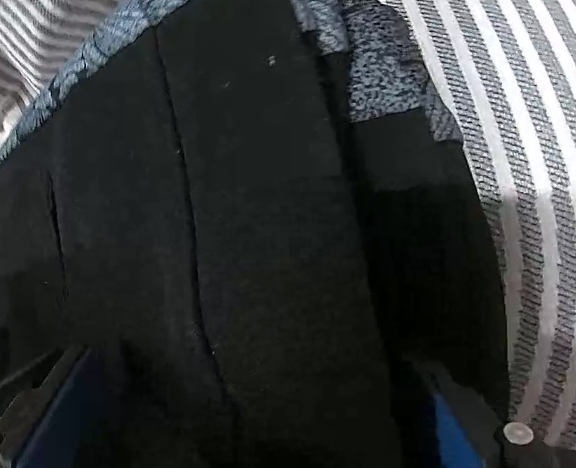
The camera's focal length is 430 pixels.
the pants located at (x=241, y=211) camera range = 0.107 m
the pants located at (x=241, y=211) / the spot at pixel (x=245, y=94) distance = 0.031 m
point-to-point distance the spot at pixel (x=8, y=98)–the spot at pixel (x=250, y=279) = 0.338 m
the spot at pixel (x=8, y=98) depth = 0.310 m
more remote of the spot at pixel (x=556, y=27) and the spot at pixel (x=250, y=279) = The spot at pixel (x=556, y=27)
